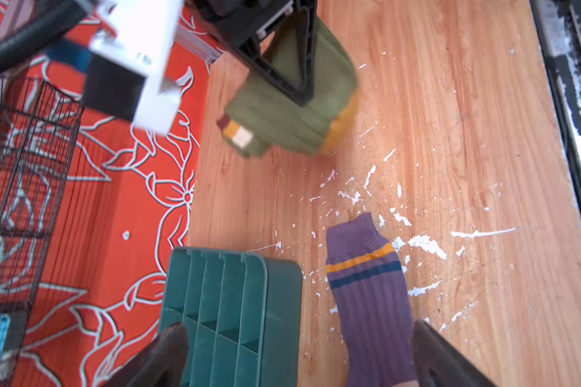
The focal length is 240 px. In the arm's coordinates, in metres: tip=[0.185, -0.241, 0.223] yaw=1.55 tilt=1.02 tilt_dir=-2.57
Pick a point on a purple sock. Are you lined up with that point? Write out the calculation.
Purple sock: at (366, 280)
Going straight down, the gripper lands at: (432, 301)
Offset right in the image ~ -0.065 m
Offset up in the image ~ 0.021 m
Image right, in the arm's axes = (cos(yaw), sin(yaw)) = (cos(1.55), sin(1.55)) = (0.021, 1.000)
Image up, in the arm's axes = (-sin(yaw), cos(yaw)) = (-1.000, 0.021)
Move = offset right * image right + offset up * image up = -0.065 * (0.021, 1.000) + 0.021 * (-1.000, 0.021) = (-0.022, -0.065) m
Goal = tip + move = (0.185, -0.241) + (-0.022, -0.065) = (0.163, -0.306) m
Length of the move = sqrt((-0.022)**2 + (-0.065)**2) = 0.069 m
Lined up (within 0.02 m)? 0.069 >= 0.02, so no
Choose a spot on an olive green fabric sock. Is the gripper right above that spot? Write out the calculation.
Olive green fabric sock: at (264, 119)
Going straight down, the gripper lands at: (432, 301)
Offset right in the image ~ -0.055 m
Offset up in the image ~ 0.135 m
Image right, in the arm's axes = (cos(yaw), sin(yaw)) = (cos(1.55), sin(1.55)) = (0.021, 1.000)
Image up, in the arm's axes = (-sin(yaw), cos(yaw)) = (-1.000, 0.021)
Move = offset right * image right + offset up * image up = -0.055 * (0.021, 1.000) + 0.135 * (-1.000, 0.021) = (-0.136, -0.052) m
Goal = tip + move = (0.185, -0.241) + (-0.136, -0.052) = (0.049, -0.293) m
Length of the move = sqrt((-0.136)**2 + (-0.052)**2) = 0.146 m
Lined up (within 0.02 m)? 0.146 >= 0.02, so no
